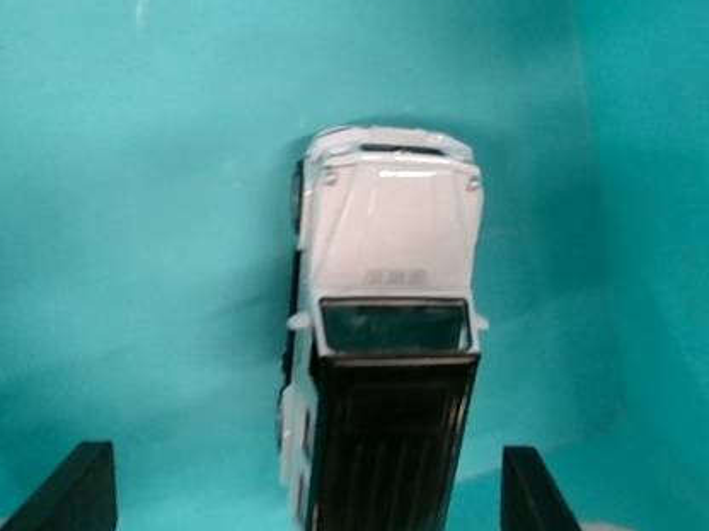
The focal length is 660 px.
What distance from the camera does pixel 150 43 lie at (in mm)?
175

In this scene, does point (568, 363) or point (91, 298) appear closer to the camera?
point (91, 298)

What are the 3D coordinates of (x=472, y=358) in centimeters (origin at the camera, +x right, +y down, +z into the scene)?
(3.1, 2.4, 17.5)

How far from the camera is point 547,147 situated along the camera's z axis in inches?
8.26

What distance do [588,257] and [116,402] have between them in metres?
0.17

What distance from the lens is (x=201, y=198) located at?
19.7 centimetres

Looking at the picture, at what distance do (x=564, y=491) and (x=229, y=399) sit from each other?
0.431ft

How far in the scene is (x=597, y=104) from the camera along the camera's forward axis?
20.1 centimetres

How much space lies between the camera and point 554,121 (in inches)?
8.13

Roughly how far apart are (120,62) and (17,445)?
132mm

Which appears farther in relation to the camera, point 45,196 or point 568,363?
point 568,363

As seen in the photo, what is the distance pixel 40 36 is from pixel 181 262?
75 mm

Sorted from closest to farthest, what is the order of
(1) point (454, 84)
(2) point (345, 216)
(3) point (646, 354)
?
(2) point (345, 216) < (1) point (454, 84) < (3) point (646, 354)

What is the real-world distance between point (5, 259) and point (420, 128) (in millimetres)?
129

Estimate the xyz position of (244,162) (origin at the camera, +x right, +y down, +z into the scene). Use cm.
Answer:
(-3.3, -3.1, 19.5)

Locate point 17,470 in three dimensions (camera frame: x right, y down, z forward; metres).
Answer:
(-0.113, 0.069, 0.226)

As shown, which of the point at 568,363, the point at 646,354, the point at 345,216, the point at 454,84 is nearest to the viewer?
the point at 345,216

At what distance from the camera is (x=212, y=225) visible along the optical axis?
20.1 centimetres

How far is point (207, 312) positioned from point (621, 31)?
0.15 meters

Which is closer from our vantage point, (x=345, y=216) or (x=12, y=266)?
(x=345, y=216)

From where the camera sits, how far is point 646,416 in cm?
24.5

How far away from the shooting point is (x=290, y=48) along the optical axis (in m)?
0.18

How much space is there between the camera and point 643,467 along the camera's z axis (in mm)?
254
